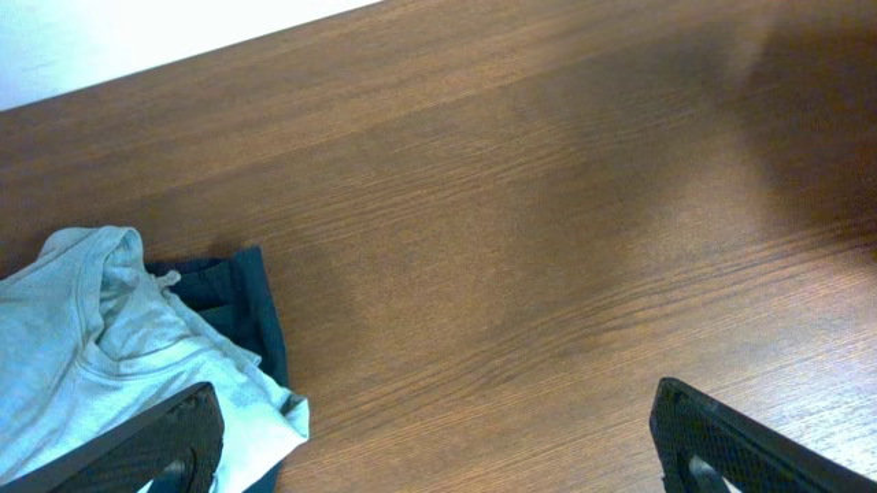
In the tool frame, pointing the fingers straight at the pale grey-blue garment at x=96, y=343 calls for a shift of 238 millimetres left and 122 millimetres down.
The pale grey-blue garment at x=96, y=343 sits 306 millimetres from the camera.
